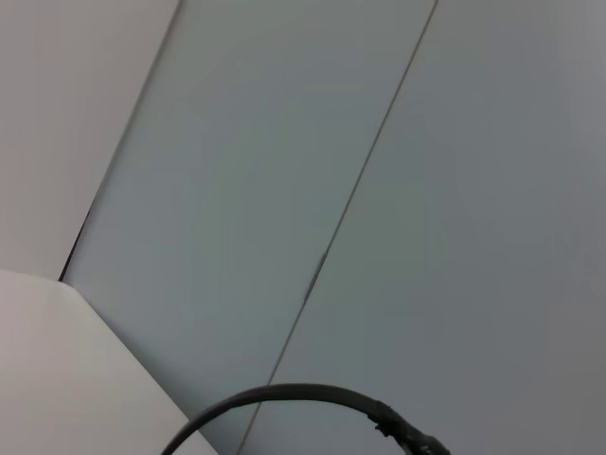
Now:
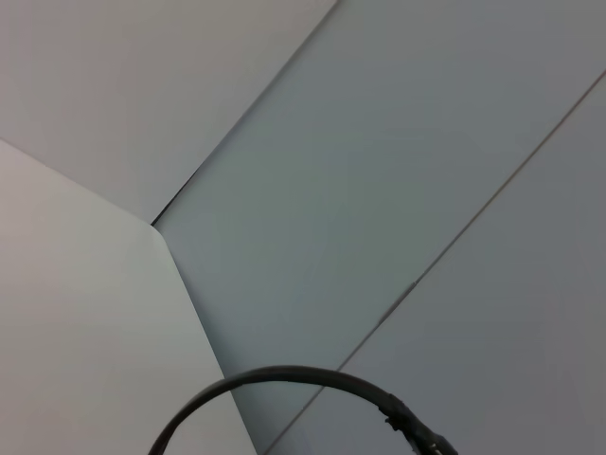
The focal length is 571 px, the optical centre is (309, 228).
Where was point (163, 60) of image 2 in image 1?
[17, 112]
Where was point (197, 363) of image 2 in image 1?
[142, 398]
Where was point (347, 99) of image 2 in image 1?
[214, 100]
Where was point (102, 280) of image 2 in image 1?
[19, 348]
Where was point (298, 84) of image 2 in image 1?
[164, 99]
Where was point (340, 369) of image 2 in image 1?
[281, 355]
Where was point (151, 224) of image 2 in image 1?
[59, 279]
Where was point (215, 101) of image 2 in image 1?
[85, 138]
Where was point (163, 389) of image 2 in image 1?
[112, 432]
